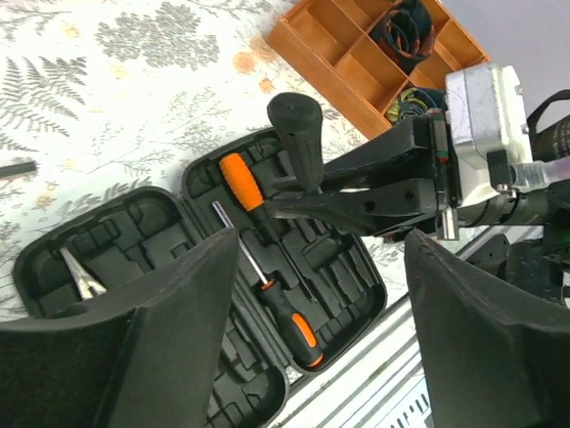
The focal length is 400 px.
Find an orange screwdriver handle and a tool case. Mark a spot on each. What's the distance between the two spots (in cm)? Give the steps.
Orange screwdriver handle: at (237, 174), depth ≈ 41.9 cm
Tool case: at (133, 236), depth ≈ 37.8 cm
Difference across the image ≈ 10.9 cm
Depth difference = 41.9 - 37.8 = 4.1 cm
Total distance = sqrt(difference across the image^2 + depth difference^2) = sqrt(10.9^2 + 4.1^2) = 11.6 cm
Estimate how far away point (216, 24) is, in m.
0.487
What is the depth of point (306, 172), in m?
0.213
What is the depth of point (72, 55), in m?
0.400
